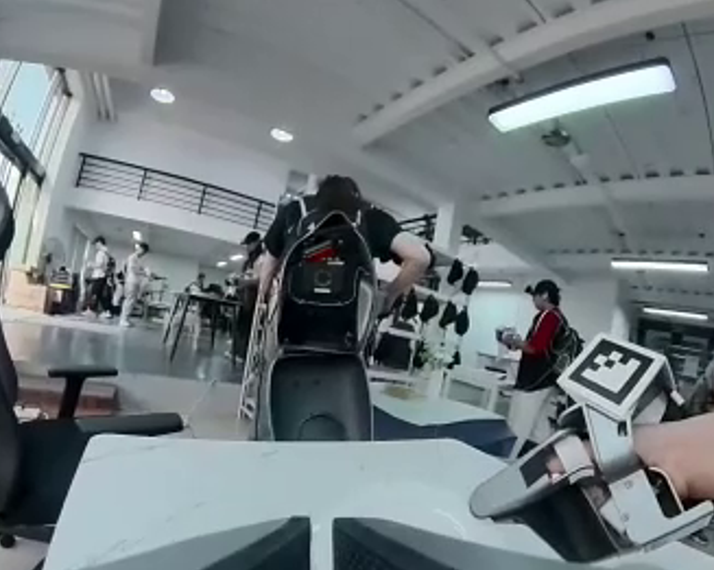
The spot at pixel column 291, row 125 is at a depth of 2.99 m.
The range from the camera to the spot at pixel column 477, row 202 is 4.27 m.
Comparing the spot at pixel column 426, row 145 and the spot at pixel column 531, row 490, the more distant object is the spot at pixel column 426, row 145.
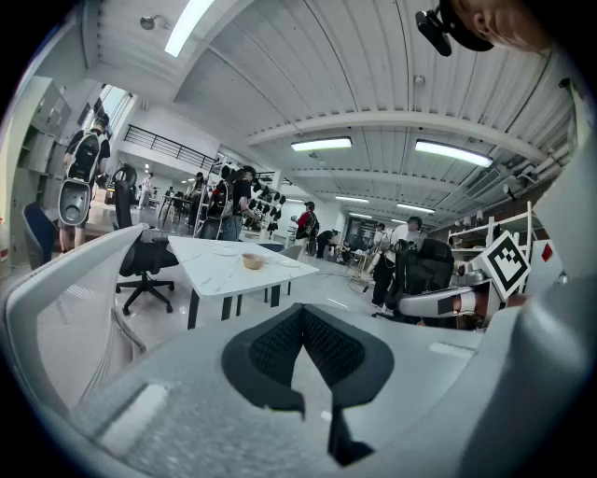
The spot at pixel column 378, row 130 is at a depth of 1.86 m.
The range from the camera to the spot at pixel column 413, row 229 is 1.92 m.
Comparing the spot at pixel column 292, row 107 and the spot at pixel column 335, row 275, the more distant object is the spot at pixel column 335, row 275.
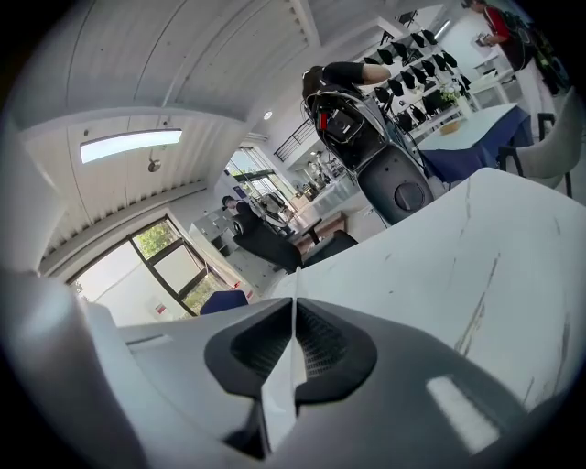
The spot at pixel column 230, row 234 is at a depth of 2.47 m.
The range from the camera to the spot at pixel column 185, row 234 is 2.43 m.
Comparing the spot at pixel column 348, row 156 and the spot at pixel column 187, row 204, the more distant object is the spot at pixel column 187, row 204.
